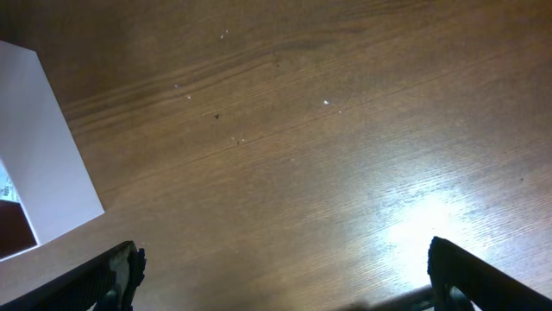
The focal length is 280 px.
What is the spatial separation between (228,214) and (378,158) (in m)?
0.184

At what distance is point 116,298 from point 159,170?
247mm

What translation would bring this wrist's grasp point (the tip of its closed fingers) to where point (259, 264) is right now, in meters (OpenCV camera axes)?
(-0.017, 0.095, 0.235)

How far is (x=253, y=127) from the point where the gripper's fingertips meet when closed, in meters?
0.229

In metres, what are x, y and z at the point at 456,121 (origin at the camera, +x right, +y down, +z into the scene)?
(0.209, -0.038, 0.317)

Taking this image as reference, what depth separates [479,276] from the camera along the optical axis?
2.73 inches

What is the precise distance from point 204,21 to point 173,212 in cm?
21.5

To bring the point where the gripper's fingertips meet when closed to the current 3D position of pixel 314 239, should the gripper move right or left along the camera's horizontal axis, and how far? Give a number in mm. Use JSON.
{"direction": "right", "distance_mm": 48}

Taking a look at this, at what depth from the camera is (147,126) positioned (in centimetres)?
31.1

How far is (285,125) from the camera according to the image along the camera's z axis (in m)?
0.314

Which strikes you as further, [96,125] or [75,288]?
[96,125]

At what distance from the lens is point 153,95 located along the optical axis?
308mm

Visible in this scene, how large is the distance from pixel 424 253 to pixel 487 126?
16.5cm

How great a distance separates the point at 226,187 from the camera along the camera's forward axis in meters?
0.320

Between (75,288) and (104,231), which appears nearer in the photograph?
(75,288)

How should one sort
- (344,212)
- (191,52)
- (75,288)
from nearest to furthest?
1. (75,288)
2. (191,52)
3. (344,212)

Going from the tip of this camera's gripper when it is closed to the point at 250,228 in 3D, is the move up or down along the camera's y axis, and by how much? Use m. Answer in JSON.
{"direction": "down", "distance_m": 0.051}

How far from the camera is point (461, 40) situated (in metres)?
0.308

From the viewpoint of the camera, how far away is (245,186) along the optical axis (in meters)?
0.320

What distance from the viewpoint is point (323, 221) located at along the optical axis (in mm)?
326

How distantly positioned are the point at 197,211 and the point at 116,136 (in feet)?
0.407

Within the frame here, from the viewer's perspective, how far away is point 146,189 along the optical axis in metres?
0.318

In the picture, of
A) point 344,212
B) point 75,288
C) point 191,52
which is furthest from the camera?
point 344,212

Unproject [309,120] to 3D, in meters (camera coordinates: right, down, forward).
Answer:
(0.040, -0.038, 0.314)

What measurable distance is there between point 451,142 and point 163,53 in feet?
1.111

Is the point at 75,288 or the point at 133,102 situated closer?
the point at 75,288

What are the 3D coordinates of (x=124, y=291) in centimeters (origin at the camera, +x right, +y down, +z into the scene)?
(-4.6, 4.3, 8.6)
